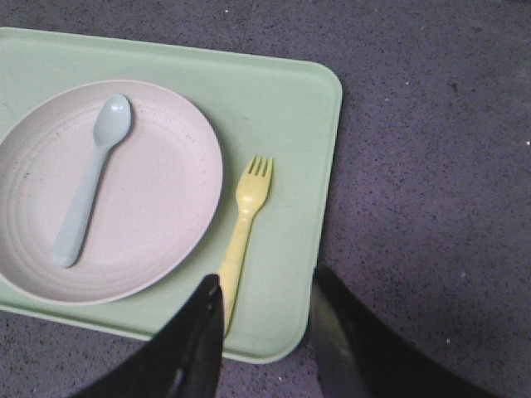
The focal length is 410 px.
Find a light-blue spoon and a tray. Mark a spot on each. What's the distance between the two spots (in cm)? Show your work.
Light-blue spoon: pixel (113, 122), depth: about 37.3 cm
Tray: pixel (268, 107), depth: about 37.9 cm
Offset in the image plane: about 14.2 cm
Depth offset = 37.9 - 37.3 = 0.6 cm
Total distance = sqrt(offset in the image plane^2 + depth offset^2) = sqrt(14.2^2 + 0.6^2) = 14.2 cm
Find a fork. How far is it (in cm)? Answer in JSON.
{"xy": [253, 184], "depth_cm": 34.2}
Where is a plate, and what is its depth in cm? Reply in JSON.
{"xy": [159, 191], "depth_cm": 35.0}
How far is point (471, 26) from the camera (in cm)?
40.6
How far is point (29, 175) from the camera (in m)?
0.362
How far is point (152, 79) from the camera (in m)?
0.399
